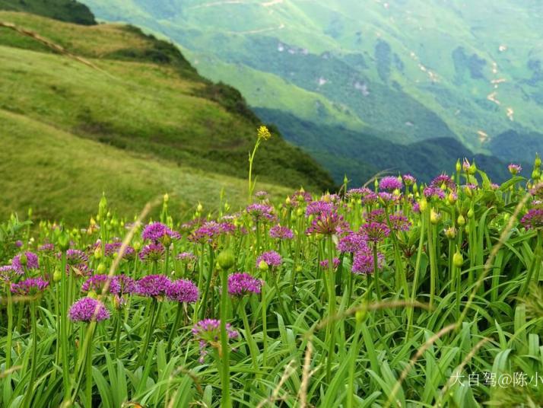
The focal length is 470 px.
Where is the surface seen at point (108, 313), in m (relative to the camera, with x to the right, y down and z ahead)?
(-0.99, 0.66, 2.83)

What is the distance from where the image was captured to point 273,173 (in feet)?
204

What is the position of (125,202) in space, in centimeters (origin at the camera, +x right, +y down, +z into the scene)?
(-1118, -15, 3581)

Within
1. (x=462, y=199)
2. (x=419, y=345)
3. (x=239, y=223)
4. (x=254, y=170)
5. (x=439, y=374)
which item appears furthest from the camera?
(x=254, y=170)

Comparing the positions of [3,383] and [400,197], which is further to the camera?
[400,197]

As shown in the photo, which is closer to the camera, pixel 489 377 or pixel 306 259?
pixel 489 377

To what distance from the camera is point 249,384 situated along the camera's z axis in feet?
8.78

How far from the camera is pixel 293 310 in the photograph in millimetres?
3926

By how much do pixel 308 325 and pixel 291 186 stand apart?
5378 cm

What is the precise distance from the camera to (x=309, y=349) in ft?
5.25

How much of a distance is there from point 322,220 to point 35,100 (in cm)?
6330

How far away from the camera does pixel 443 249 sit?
4207 millimetres

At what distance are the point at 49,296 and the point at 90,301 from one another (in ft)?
8.20

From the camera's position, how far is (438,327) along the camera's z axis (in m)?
3.36

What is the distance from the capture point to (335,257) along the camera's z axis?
3873mm

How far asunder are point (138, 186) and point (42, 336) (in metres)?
36.2

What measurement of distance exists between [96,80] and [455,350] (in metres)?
75.8

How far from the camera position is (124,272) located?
5.45 metres

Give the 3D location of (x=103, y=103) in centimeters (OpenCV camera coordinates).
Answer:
(-2301, -1372, 6400)

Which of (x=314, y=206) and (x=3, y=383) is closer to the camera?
(x=3, y=383)

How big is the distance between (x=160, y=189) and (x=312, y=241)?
3514 cm

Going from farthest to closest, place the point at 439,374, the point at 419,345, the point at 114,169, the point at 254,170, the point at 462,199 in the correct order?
the point at 254,170
the point at 114,169
the point at 462,199
the point at 419,345
the point at 439,374

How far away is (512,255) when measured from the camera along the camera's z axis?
390 cm
